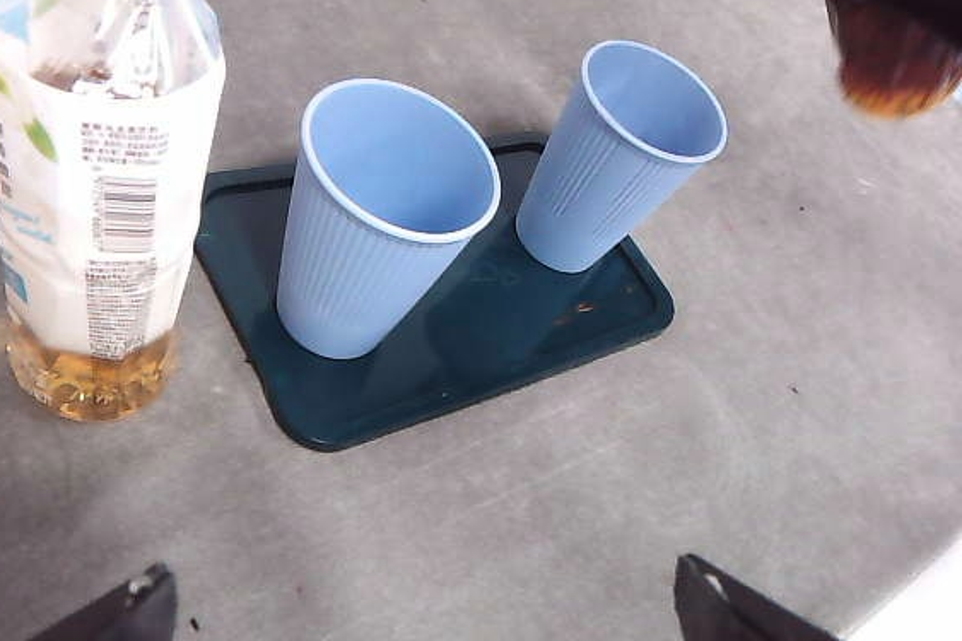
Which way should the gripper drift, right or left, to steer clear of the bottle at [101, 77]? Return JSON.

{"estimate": "right"}

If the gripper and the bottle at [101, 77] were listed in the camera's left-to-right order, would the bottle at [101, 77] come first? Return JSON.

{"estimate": "yes"}

